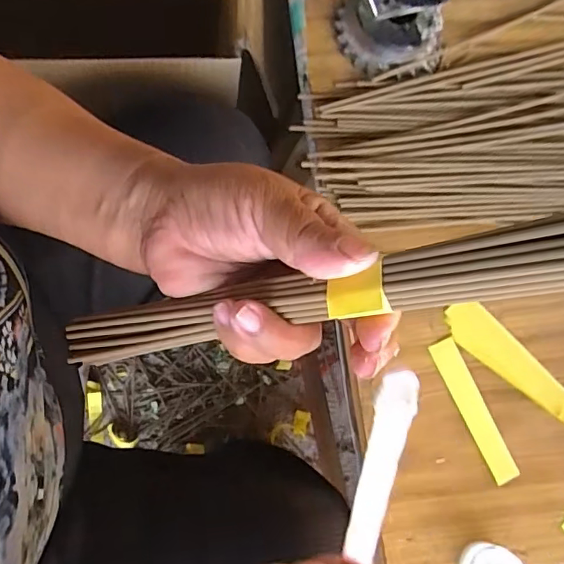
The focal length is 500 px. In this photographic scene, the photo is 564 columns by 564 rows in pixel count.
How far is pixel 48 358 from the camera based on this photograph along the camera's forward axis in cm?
34.1

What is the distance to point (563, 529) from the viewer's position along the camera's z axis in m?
0.390

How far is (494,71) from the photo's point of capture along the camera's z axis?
470 mm

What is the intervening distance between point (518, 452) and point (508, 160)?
0.231 m

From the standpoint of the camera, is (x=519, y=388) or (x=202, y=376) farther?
(x=202, y=376)

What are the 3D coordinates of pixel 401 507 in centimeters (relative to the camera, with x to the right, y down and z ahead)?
(8.5, 16.6, 37.0)

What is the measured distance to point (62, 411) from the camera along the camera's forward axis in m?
0.342

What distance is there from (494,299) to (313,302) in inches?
10.77

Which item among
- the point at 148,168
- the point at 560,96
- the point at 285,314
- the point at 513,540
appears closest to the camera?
the point at 285,314

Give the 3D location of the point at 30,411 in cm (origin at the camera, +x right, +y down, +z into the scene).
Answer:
(-13.2, 6.9, 24.2)

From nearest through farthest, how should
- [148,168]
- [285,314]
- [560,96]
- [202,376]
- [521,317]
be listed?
[285,314]
[148,168]
[521,317]
[560,96]
[202,376]

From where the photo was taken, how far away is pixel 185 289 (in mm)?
224

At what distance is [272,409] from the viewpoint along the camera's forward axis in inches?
31.15

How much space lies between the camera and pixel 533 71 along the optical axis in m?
0.478

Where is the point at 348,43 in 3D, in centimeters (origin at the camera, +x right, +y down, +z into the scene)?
(4.9, -19.2, 44.5)

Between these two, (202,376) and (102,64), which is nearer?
(102,64)

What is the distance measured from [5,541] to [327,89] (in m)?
0.396

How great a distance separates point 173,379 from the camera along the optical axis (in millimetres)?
767

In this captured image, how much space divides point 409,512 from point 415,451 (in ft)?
0.143

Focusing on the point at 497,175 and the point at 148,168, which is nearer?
the point at 148,168

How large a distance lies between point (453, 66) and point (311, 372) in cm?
49.0

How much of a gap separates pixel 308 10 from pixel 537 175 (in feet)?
0.760

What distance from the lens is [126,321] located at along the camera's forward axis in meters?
0.243
